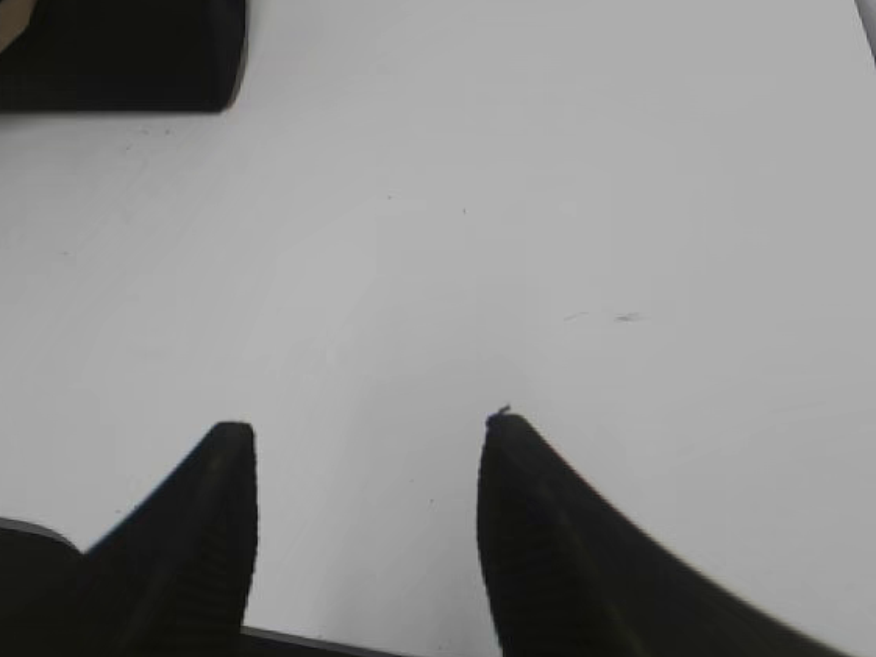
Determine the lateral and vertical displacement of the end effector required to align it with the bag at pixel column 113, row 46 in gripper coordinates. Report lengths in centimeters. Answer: left 13.4 centimeters and up 3.6 centimeters
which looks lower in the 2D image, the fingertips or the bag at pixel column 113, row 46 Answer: the fingertips
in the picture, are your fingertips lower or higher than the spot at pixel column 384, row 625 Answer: higher
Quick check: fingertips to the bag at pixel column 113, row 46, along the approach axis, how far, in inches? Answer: 13.6 inches
